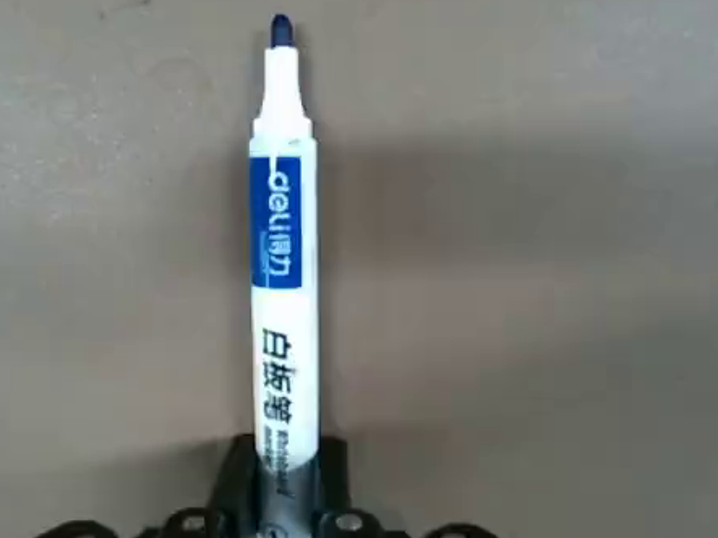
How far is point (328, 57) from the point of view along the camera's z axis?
142 millimetres

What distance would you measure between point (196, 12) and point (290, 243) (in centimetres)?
5.7

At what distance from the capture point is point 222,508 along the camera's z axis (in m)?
0.12

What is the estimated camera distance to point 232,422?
0.15m

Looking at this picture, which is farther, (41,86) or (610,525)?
(610,525)

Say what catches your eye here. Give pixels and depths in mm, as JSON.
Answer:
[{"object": "marker", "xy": [282, 344], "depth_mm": 134}]

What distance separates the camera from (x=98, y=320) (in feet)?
0.48

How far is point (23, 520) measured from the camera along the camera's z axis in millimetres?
152

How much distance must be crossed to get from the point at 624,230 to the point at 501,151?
3.6 centimetres

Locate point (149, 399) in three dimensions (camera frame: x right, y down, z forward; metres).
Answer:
(-0.051, 0.032, 0.150)

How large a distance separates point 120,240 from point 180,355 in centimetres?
3.1

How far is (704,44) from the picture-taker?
0.15 m

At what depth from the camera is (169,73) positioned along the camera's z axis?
0.14 m

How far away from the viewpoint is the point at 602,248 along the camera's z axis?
6.04 inches

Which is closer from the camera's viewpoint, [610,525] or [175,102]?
[175,102]

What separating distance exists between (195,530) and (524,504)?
91 mm

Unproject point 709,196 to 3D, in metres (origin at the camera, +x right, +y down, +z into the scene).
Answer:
(0.083, -0.017, 0.154)
